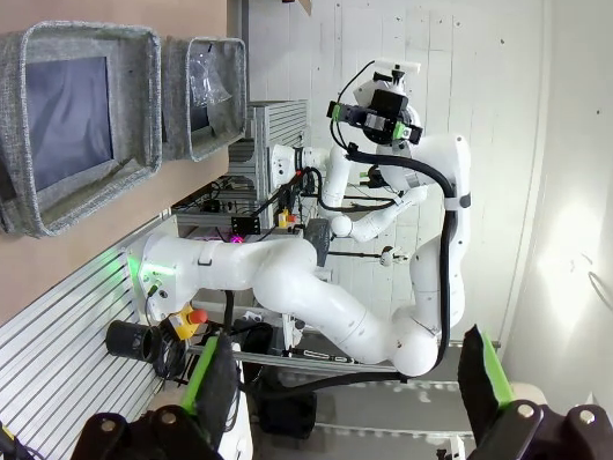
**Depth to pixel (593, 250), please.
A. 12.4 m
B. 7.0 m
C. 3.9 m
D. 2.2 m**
D. 2.2 m

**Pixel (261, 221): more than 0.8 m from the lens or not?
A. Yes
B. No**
A. Yes

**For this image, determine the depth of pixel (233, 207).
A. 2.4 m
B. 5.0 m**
A. 2.4 m

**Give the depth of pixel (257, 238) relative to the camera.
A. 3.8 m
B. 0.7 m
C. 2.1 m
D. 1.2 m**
C. 2.1 m

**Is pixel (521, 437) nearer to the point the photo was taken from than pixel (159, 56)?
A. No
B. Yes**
B. Yes

